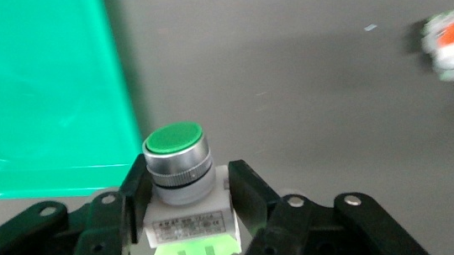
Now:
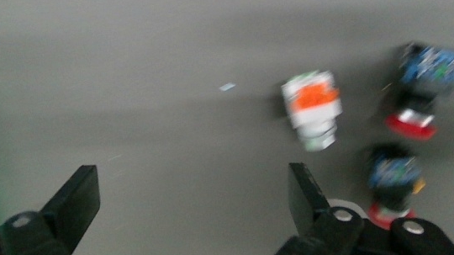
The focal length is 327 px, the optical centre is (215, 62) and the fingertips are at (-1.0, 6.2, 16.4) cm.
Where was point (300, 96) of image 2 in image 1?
[446, 33]
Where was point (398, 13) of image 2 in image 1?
out of view
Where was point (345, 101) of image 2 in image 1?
out of view
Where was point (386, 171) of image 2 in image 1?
out of view
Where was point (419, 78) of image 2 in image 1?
out of view
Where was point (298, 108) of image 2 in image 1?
[443, 44]
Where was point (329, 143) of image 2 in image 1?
out of view
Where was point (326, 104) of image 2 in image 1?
out of view
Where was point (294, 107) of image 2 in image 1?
[439, 43]
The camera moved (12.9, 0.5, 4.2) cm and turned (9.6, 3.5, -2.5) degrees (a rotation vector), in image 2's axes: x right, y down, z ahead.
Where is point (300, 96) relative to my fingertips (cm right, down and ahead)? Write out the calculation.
Match in image 1: (446, 33)
Lens distortion: small
Corrected for the turn = (446, 33) rotated by (-9.6, -3.5, 2.5) degrees = (417, 97)
Shift in x = 417 - 300 = 117 px
Pixels from centre = 417 - 215 = 202 px
Depth = (focal length * move right - pixels from centre * move ahead) / shift = (327 * 12.9 - 202 * 4.2) / 117 = (4218.3 - 848.4) / 117 = 3369.9 / 117 = 28.8 cm
Right of the camera = (x - centre x) * depth / focal length = (300 - 215) * 28.8 / 327 = 7.5 cm
Down from the camera = (y - centre y) * depth / focal length = (96 - 62) * 28.8 / 327 = 3.0 cm
From the fingertips = (right, down, depth) - fingertips = (7.5, 3.0, 28.8) - (-1.0, 6.2, 16.4) = (8.5, -3.2, 12.4) cm
Is that point where the fingertips would close? no
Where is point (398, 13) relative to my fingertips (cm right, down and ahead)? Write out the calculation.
Match in image 1: out of view, so can't triangulate
Depth ~ 27.7 cm
Right of the camera ~ 15.7 cm
Down from the camera ~ -4.2 cm
From the fingertips = (right, down, depth) - fingertips = (15.7, -4.2, 27.7) - (-1.0, 6.2, 16.4) = (16.7, -10.4, 11.3) cm
Is that point where the fingertips would close? no
